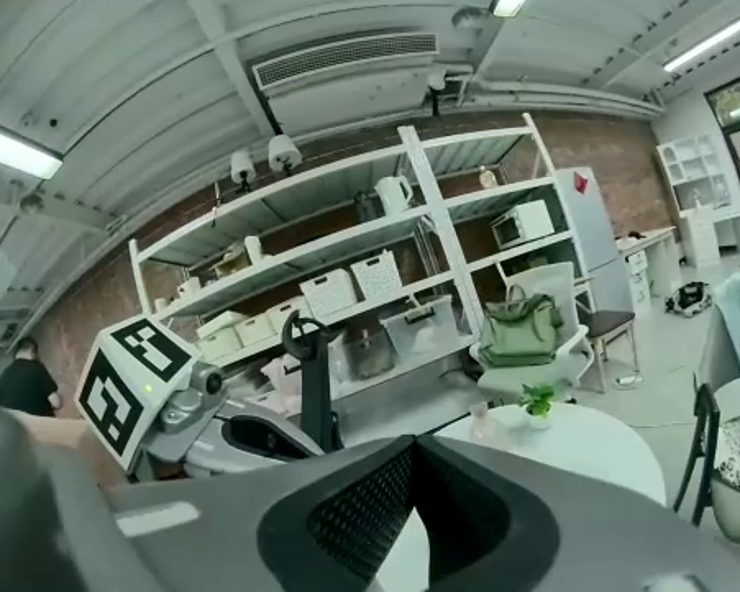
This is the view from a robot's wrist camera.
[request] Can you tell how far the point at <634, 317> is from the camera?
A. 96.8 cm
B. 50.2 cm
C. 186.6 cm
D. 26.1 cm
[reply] A
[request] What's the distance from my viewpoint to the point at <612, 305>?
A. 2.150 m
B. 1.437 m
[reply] B
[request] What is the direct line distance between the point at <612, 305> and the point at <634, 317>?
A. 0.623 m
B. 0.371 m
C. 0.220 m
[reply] A
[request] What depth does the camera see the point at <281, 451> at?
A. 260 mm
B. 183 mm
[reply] B
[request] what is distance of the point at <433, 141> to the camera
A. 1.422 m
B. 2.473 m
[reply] A
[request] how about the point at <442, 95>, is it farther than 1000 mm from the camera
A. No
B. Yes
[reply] B
